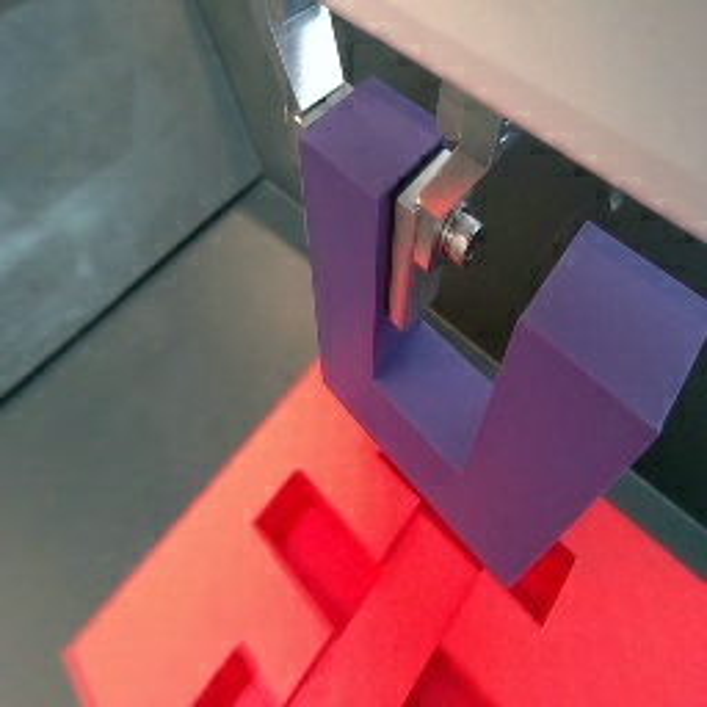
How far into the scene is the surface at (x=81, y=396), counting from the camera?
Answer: Roughly 0.355 m
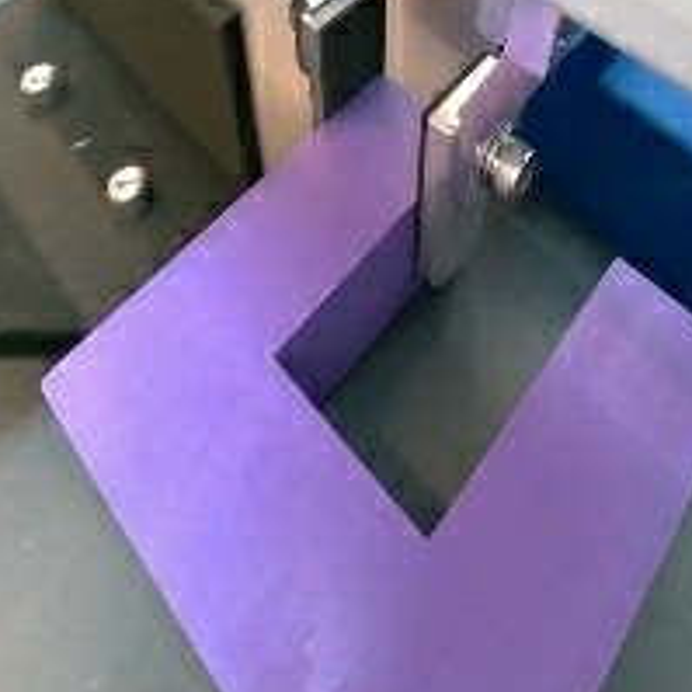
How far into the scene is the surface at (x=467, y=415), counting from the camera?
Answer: Roughly 0.136 m
